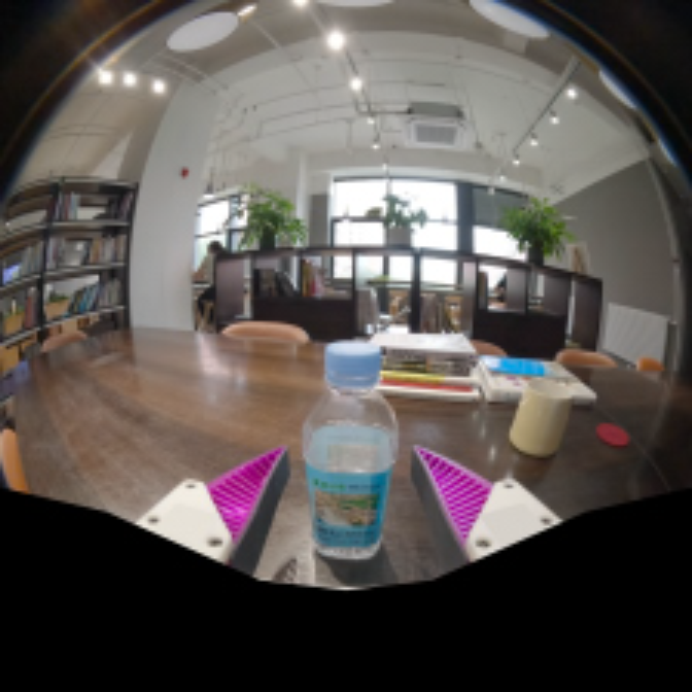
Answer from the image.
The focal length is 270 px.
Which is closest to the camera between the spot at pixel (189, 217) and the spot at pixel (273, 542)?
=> The spot at pixel (273, 542).
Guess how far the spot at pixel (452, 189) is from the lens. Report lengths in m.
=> 5.16 m.
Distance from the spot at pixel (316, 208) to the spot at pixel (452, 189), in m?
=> 3.27 m.
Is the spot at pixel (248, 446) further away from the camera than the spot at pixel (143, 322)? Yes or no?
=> No.
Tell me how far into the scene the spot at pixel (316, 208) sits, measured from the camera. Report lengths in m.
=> 5.90 m.
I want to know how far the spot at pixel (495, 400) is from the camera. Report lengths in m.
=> 0.45 m.
